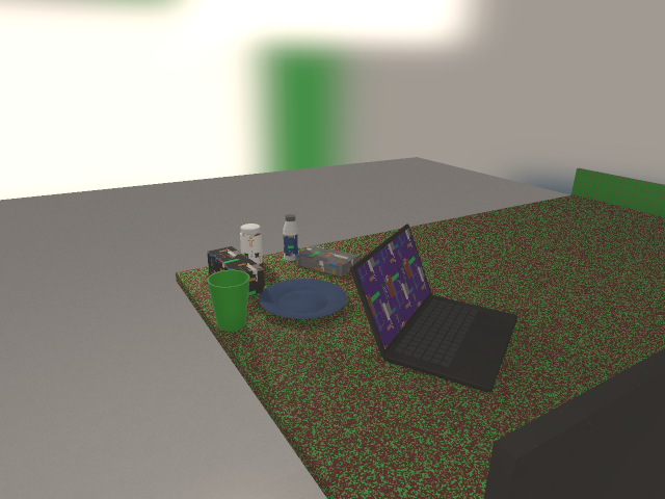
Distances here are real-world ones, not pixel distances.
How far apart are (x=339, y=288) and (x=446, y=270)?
1.152 ft

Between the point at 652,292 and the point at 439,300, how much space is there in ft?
1.96

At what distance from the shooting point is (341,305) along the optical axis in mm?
1128

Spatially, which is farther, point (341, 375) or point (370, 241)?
point (370, 241)

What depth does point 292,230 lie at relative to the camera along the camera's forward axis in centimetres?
138.3

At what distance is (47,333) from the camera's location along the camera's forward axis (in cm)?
242.1

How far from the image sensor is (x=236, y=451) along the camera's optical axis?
5.593 feet

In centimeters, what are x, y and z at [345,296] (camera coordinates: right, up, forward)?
(3.2, -11.7, 116.7)

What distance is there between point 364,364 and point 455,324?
0.829 feet

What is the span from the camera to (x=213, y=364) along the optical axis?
219.6 centimetres

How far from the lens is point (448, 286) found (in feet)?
4.16

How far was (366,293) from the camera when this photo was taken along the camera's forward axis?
92.8cm

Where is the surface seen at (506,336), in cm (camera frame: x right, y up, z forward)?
(37.4, -18.7, 101.5)

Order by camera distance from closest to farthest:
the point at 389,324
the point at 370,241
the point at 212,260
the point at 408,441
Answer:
the point at 408,441 < the point at 389,324 < the point at 212,260 < the point at 370,241

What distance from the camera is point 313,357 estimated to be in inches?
37.43

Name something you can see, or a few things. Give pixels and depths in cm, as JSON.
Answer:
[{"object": "laptop", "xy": [428, 318], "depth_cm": 107.8}, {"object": "box", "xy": [326, 260], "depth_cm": 133.9}, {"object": "cup", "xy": [230, 298], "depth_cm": 99.7}, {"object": "bottle", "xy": [290, 238], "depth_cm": 139.0}]

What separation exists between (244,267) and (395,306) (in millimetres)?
408

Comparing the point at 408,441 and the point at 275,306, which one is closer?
the point at 408,441
